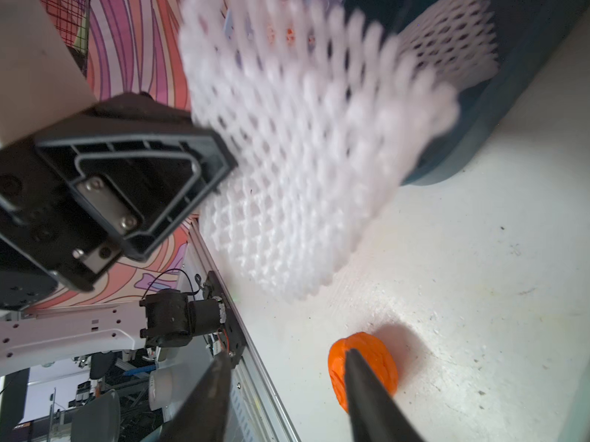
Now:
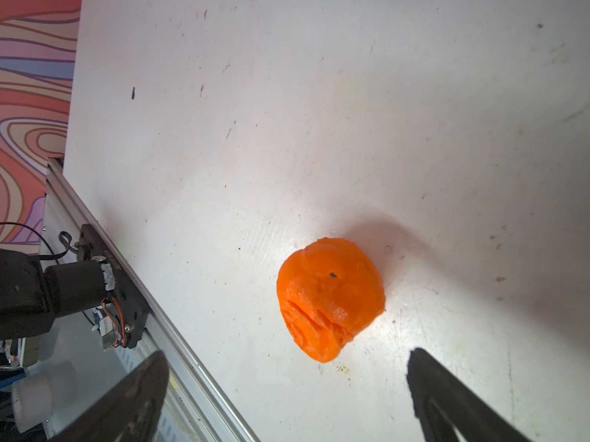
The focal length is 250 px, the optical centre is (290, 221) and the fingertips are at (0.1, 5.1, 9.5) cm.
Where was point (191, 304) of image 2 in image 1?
[275, 348]
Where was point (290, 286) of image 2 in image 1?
[334, 361]
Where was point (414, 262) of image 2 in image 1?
[424, 363]
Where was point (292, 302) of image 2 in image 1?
[335, 372]
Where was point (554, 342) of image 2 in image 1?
out of view
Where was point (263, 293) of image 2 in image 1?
[322, 356]
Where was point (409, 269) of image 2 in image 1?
[421, 367]
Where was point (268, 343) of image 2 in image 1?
[322, 392]
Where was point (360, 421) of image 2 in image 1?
out of view
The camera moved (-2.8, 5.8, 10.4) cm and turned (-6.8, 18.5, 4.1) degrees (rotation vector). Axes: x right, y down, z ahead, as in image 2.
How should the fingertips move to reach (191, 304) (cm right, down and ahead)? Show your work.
Same point in image 1: (275, 348)
Lens distortion: small, but non-square pixels can throw off triangulation
Depth ≈ 27.1 cm
Right of the camera ≈ -10.7 cm
Down from the camera ≈ 8.4 cm
Offset = (right, down, depth) − fingertips = (-10.7, 8.4, 27.1) − (0.1, 5.1, 9.5) = (-10.8, 3.3, 17.6) cm
Between the fingers? no
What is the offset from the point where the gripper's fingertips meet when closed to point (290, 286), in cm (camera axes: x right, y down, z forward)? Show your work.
Same point in image 1: (334, 361)
Lens distortion: small, but non-square pixels can throw off triangulation
Depth ≈ 13.9 cm
Right of the camera ≈ 0.0 cm
Down from the camera ≈ 3.4 cm
Offset = (right, down, depth) − fingertips = (0.0, 3.4, 13.9) − (0.1, 5.1, 9.5) = (-0.1, -1.7, 4.4) cm
Between the fingers? no
